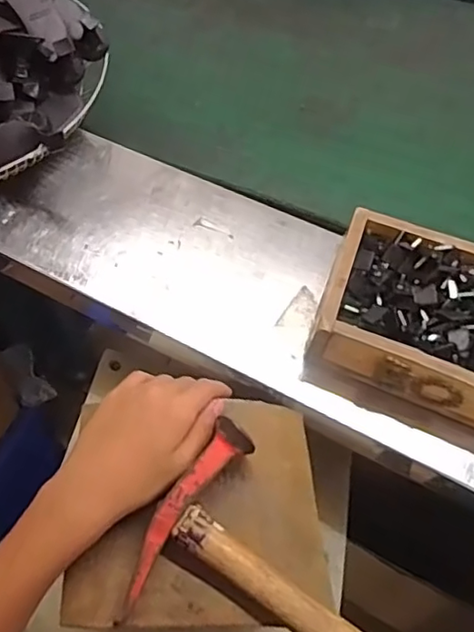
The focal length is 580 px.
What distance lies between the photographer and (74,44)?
1.946ft

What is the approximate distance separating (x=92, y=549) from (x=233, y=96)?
0.591 m

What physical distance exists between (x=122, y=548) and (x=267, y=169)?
1.536 feet

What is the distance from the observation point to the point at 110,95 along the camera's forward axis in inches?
27.92

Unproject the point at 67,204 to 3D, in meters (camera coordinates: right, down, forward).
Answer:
(-0.189, -0.126, 0.612)

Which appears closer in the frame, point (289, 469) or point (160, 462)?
point (160, 462)

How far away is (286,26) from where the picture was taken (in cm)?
88.9

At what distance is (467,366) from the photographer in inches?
20.45

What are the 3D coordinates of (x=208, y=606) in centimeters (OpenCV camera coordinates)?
(-2.4, 18.9, 43.4)

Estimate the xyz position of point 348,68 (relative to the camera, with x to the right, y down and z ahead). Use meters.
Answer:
(0.164, -0.373, 0.835)

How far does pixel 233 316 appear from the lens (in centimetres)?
57.7

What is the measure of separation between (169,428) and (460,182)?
0.494 meters

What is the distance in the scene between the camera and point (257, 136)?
74.5cm

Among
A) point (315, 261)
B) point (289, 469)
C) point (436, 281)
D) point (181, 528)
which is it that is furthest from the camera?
point (315, 261)

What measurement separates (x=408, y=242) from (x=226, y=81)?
15.25 inches

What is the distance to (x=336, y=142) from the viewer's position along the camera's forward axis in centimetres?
75.5

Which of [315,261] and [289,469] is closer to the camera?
[289,469]

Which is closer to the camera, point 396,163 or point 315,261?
point 315,261

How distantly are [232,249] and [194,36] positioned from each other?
1.431 ft

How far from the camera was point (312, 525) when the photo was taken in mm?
474

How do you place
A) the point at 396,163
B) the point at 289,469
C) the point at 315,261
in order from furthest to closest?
the point at 396,163
the point at 315,261
the point at 289,469

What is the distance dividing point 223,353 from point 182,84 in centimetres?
41.4

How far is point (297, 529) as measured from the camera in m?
0.468
